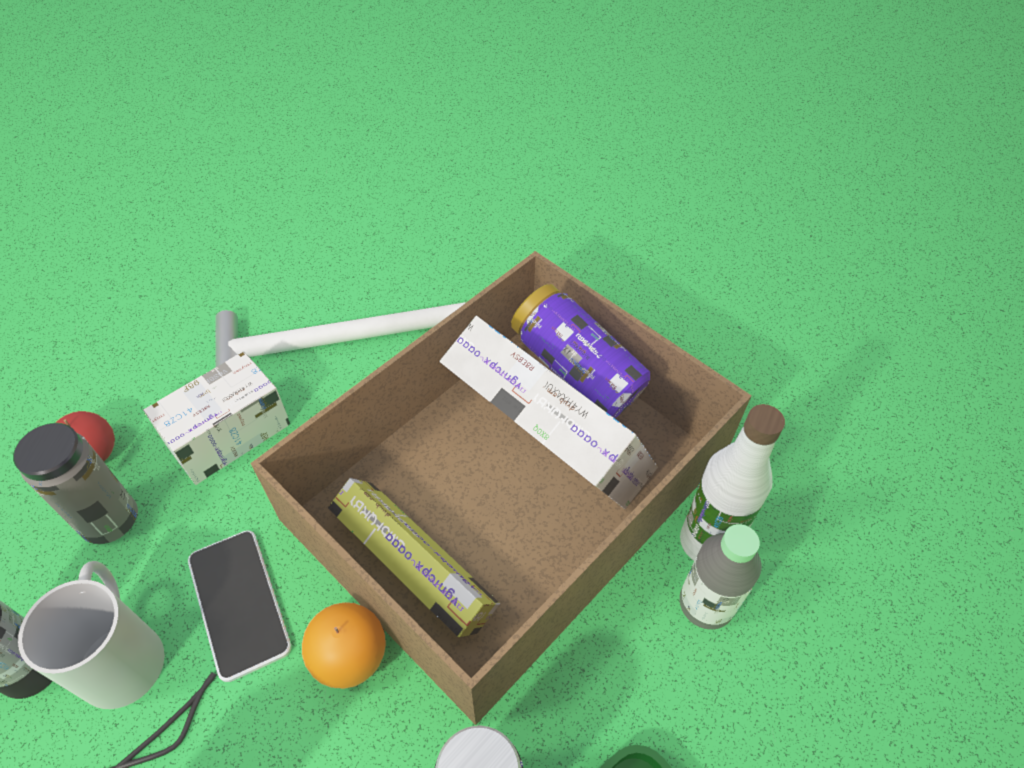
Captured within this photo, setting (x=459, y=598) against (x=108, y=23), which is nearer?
(x=459, y=598)

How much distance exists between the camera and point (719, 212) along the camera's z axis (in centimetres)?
114.1

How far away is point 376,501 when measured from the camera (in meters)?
0.797

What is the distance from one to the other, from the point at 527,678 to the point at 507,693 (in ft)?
0.077

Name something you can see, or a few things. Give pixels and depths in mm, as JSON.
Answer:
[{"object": "jar", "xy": [579, 350], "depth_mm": 805}, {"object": "phone", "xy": [238, 606], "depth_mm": 781}]

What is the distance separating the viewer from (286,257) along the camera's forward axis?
1.081m

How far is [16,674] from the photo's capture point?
70.0 centimetres

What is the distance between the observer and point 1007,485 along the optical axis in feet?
2.878

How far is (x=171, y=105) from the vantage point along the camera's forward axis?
1.286 m

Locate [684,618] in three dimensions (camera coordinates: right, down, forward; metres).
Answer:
(0.172, 0.234, 0.785)

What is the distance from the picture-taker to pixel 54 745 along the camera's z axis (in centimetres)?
71.2

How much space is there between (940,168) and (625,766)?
1.005 m

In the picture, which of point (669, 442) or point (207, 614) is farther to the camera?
point (669, 442)

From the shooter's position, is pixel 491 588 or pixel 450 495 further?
pixel 450 495

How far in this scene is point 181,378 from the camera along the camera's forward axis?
95.8cm

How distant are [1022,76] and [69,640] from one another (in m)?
1.622

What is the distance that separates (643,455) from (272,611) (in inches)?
15.66

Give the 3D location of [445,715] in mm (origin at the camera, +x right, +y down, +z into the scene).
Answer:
(-62, 307, 729)
